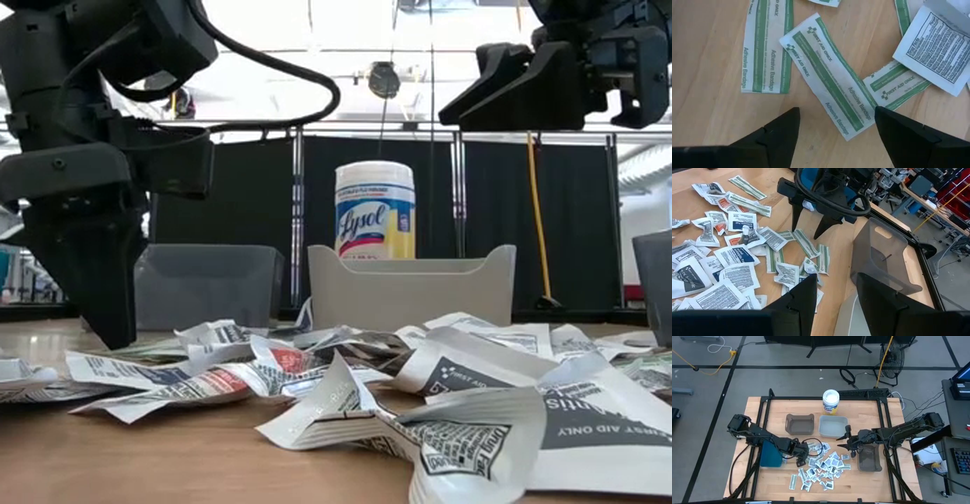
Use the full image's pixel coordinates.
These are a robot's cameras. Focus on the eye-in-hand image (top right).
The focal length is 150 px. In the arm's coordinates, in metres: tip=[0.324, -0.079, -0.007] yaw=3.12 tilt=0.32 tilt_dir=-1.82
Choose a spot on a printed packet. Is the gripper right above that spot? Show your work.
Printed packet: pixel (937, 42)
Going straight down, the gripper lands at: (835, 111)
Error right in the image ≈ 0.071 m
Error up in the image ≈ 0.051 m
Image right, in the arm's axes = (cos(yaw), sin(yaw)) = (cos(3.12), sin(3.12)) = (-1.000, 0.022)
Image up, in the arm's axes = (-sin(yaw), cos(yaw)) = (-0.022, -1.000)
Move = error right · image right + error up · image up = 0.071 · (-1.000, 0.022) + 0.051 · (-0.022, -1.000) = (-0.072, -0.049) m
Goal = tip + move = (0.324, -0.079) + (-0.072, -0.049) = (0.252, -0.128) m
Length of the move = √((-0.072)² + (-0.049)²) = 0.087 m
Lined up (within 0.02 m)? 0.087 ≥ 0.02, so no
